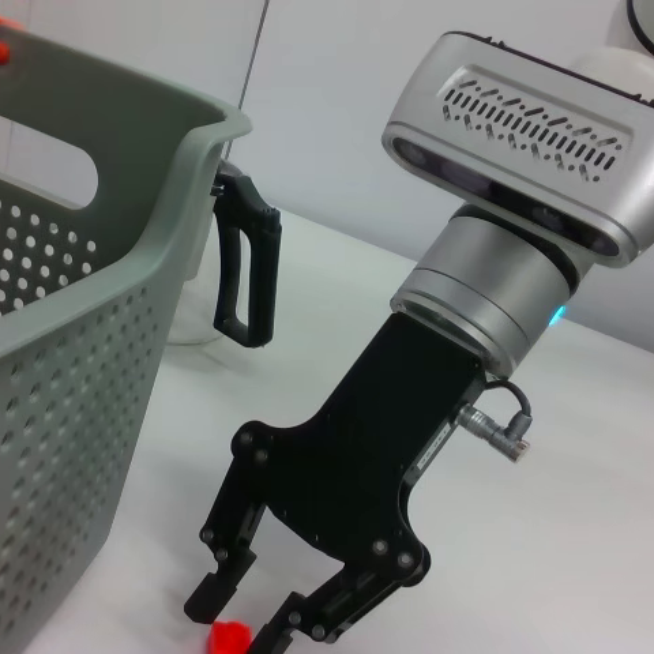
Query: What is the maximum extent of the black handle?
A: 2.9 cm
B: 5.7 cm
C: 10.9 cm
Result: C
